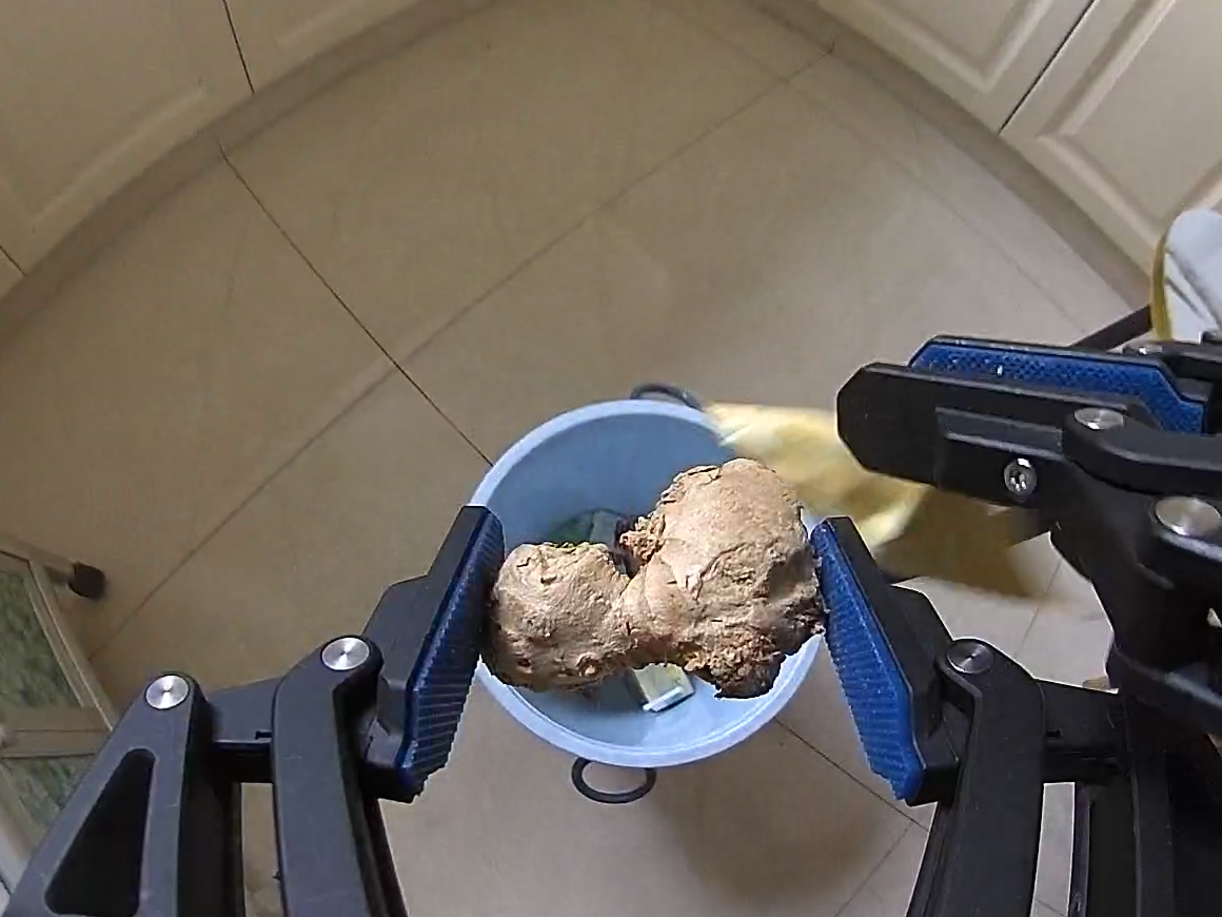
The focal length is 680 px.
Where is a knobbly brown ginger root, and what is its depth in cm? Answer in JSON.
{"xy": [724, 594], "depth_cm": 9.7}
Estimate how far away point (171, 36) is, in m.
0.591
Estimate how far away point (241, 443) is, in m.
0.654
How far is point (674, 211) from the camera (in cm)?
92.5
